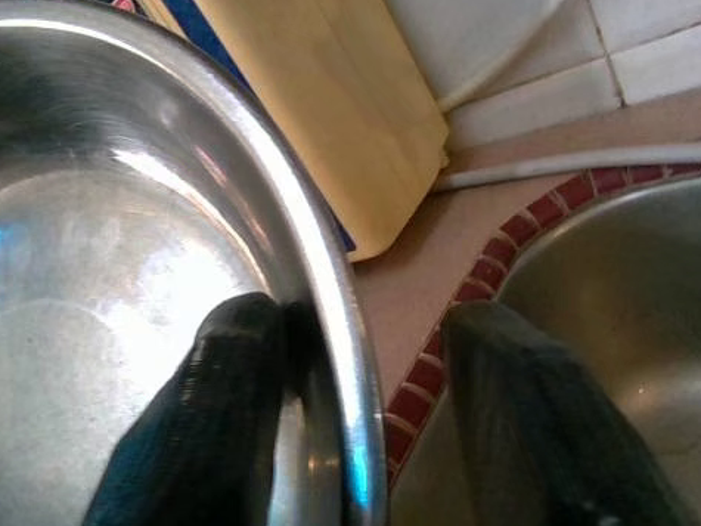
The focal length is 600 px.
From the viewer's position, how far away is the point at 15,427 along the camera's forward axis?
0.425ft

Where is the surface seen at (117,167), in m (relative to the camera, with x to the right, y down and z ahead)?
(-0.053, -0.021, 0.130)

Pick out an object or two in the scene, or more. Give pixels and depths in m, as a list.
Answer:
- bowl (24, 346): 0.132 m

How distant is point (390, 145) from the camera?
1.184ft

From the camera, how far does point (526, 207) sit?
0.35m

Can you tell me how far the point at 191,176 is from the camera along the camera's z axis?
0.394 feet

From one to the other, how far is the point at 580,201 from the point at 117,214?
27.4 cm

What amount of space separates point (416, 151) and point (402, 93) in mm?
38

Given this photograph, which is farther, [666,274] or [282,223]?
[666,274]

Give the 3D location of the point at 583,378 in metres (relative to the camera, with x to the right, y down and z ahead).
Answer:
(0.028, 0.014, 0.071)

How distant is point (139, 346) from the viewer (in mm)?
124

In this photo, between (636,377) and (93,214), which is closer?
(93,214)

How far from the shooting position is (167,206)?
0.12 metres

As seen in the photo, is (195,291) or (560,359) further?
(195,291)

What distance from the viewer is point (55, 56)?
110mm

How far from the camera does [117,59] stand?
10.3 cm

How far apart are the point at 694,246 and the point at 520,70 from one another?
16.1 cm

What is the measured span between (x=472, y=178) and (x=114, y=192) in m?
0.30
